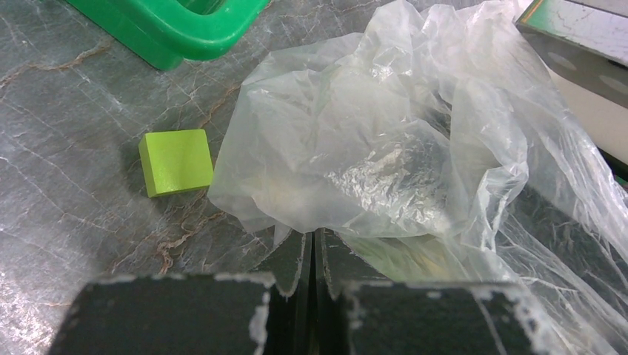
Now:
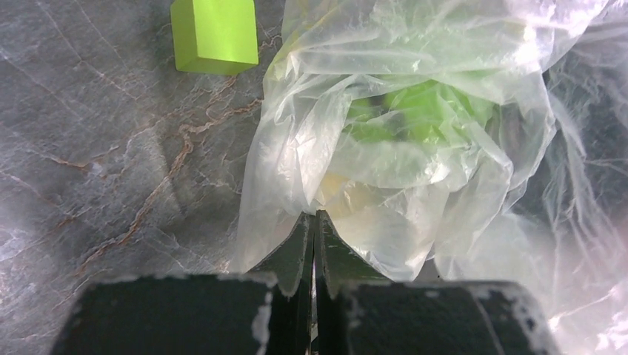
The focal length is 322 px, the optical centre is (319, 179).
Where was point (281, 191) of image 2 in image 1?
hidden
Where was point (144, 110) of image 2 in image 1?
[124, 240]
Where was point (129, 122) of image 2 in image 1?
[111, 254]
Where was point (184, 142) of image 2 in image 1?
[164, 258]
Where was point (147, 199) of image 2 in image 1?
hidden
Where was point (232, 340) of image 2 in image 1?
on the gripper
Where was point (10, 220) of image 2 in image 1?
out of view
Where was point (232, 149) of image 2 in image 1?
[211, 252]
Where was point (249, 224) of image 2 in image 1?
hidden
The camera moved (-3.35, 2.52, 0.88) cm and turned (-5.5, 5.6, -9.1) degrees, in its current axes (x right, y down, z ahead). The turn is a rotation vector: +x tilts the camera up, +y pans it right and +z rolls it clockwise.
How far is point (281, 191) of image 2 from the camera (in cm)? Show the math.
Match in image 1: hidden, so can't triangulate
Depth ≈ 14.3 cm
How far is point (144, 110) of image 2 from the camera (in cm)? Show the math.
Match in image 1: (124, 240)
Lens distortion: small
Corrected for the turn = (124, 240) rotated by (5.5, -5.6, 9.1) degrees = (75, 176)
Shift in x = 75 - 144 = -69 px
Pixels from centre = 75 - 319 = -244 px
Depth = (focal length · move right - pixels from centre · move ahead) / shift = (322 · (-3.35) - (-244) · 0.88) / (-69) = (-1078.7 - (-214.72)) / (-69) = -863.98 / (-69) = 12.5 cm
